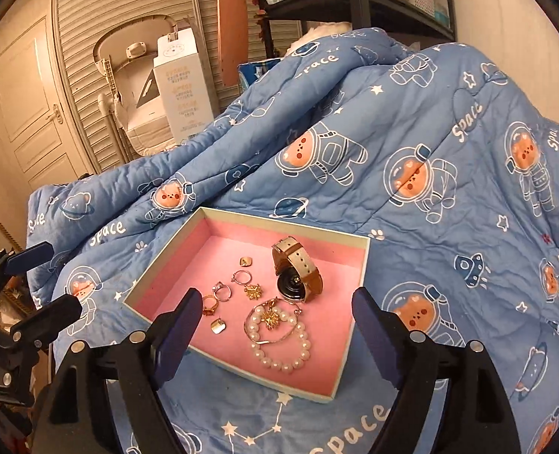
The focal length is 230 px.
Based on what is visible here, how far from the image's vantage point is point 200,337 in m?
0.20

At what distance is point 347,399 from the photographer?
141 mm

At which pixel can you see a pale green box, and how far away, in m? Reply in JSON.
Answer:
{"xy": [288, 224], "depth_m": 0.233}

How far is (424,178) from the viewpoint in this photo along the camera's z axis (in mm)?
235

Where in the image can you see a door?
[26, 110]

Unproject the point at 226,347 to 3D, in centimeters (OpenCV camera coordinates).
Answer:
(-4.8, 11.2, 18.8)

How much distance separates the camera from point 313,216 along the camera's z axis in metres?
0.30

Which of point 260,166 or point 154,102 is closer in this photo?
point 260,166

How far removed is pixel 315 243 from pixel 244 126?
183mm

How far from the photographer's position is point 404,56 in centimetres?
35.2

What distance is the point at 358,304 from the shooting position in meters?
0.10

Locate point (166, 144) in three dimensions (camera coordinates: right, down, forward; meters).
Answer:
(-0.579, -0.427, 1.032)

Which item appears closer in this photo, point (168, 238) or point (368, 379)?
point (368, 379)

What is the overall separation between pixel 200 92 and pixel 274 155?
1.054 feet

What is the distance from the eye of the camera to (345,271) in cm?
23.9

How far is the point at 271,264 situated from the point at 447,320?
7.96 inches

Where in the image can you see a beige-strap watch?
[295,282]

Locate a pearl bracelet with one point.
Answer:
[284,357]

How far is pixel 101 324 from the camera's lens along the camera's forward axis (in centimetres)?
19.2

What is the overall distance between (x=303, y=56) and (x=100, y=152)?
52.69 inches
